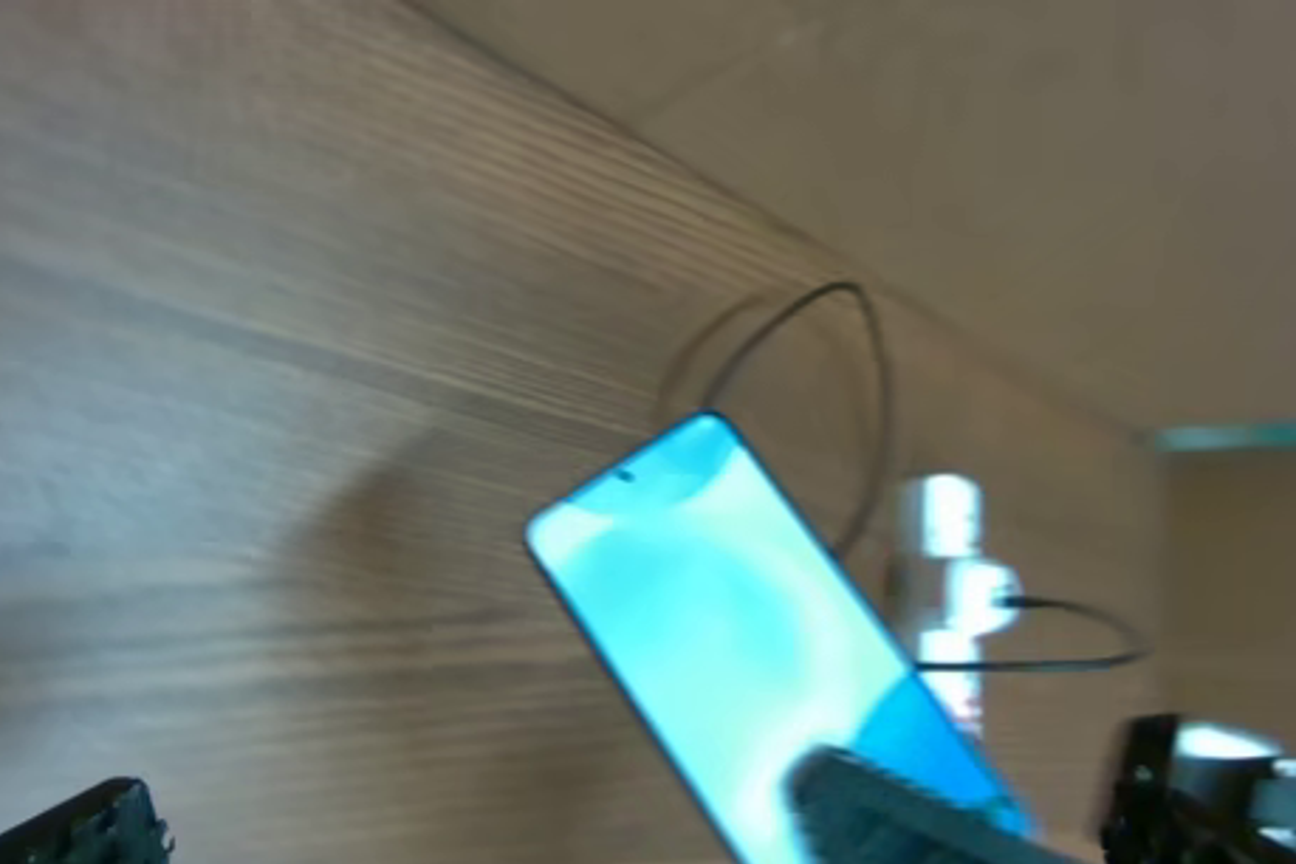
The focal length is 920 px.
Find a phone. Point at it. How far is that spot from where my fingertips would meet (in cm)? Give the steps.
Where the fingertips would meet: pixel (606, 834), depth ≈ 9.5 cm
Phone: pixel (755, 659), depth ≈ 26.9 cm
Ahead = object depth - fingertip depth = 26.9 - 9.5 = 17.4 cm
Right of the fingertips ≈ 4.2 cm
Down from the fingertips ≈ 1.0 cm
Distance = sqrt(ahead^2 + right^2 + down^2) = sqrt(17.4^2 + 4.2^2 + 1.0^2) = 17.9 cm
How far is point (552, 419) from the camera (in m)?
0.444
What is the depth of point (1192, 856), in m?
0.085
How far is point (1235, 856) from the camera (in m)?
0.081
